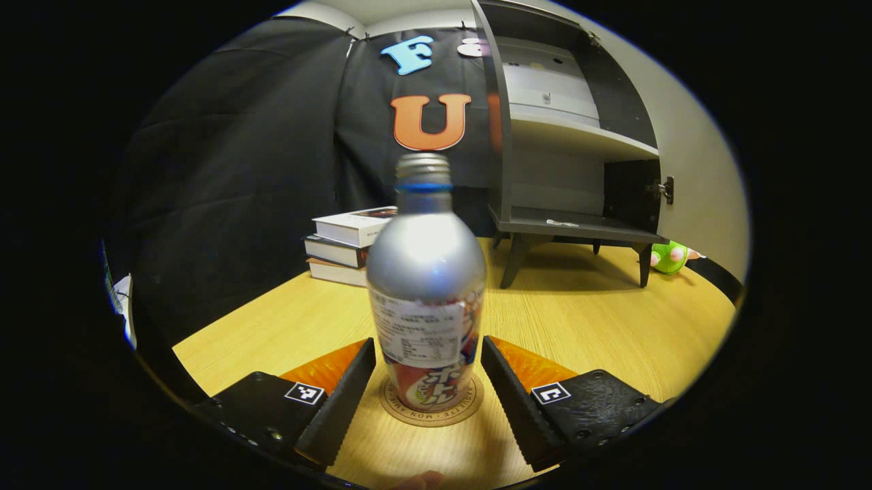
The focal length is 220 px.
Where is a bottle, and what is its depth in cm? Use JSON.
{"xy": [427, 286], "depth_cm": 8.7}
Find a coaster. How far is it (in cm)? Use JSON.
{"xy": [430, 409], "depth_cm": 11.7}
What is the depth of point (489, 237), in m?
0.749
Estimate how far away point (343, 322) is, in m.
0.269
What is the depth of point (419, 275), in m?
0.088
